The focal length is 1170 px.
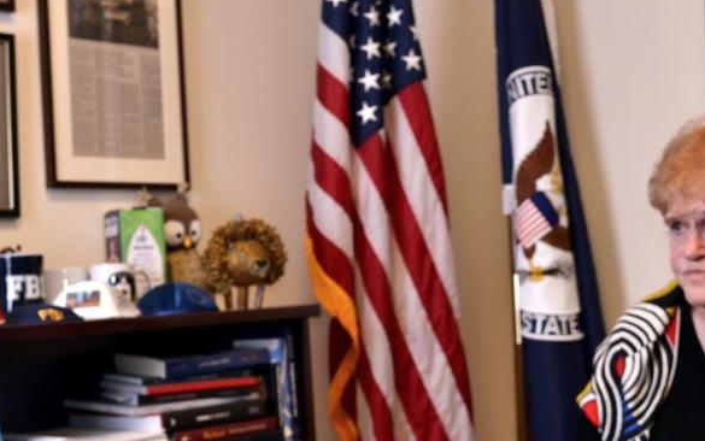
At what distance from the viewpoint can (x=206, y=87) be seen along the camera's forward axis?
288 centimetres

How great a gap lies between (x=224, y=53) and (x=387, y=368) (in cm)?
88

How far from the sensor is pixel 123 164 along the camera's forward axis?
2.64m

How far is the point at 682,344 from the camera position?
2056mm

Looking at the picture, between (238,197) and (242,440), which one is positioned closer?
(242,440)

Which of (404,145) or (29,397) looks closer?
(29,397)

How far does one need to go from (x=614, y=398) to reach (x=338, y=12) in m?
1.32

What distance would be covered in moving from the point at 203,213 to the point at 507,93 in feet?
2.67

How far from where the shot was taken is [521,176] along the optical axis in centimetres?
288

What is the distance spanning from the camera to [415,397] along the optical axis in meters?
2.90

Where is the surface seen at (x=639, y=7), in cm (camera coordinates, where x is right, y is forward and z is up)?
(70, 296, 52)

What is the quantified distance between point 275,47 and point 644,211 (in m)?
1.02

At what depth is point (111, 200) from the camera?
261 cm

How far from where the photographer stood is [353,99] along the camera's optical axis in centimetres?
295

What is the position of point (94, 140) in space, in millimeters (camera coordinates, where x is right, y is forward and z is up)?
(-569, 2586, 176)

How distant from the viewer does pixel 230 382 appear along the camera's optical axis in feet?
7.57

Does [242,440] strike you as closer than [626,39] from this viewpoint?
Yes

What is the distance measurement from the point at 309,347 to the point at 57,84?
2.59 feet

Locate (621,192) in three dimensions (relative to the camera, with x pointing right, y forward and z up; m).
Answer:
(0.67, 2.98, 0.07)

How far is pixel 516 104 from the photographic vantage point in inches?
115

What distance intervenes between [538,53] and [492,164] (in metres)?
0.40
